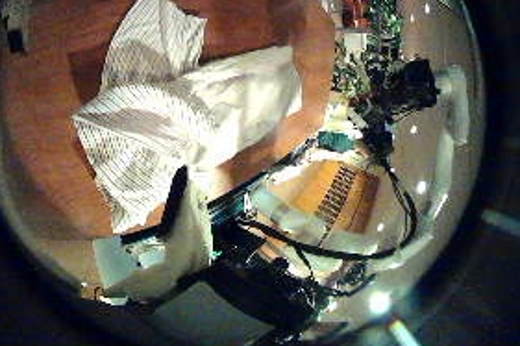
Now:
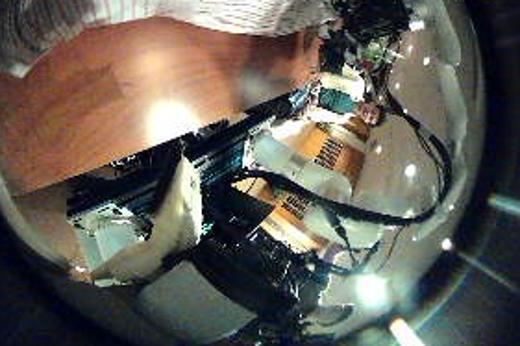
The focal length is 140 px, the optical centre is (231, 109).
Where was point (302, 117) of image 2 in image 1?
[301, 161]
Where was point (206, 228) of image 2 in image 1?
[216, 254]
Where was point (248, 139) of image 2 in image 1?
[247, 193]
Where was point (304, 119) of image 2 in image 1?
[303, 162]
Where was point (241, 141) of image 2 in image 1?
[241, 195]
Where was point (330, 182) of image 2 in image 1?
[306, 224]
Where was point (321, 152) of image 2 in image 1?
[334, 182]
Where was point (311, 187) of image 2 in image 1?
[292, 228]
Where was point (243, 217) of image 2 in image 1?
[243, 247]
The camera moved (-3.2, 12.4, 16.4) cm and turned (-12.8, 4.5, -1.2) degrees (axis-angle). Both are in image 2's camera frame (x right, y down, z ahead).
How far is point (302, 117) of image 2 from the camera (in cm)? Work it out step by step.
In image 1: (301, 161)
Lens distortion: too large to triangulate
Depth ~ 82.6 cm
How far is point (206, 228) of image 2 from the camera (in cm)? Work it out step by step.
In image 1: (216, 254)
Lens distortion: too large to triangulate
Depth ~ 32.1 cm
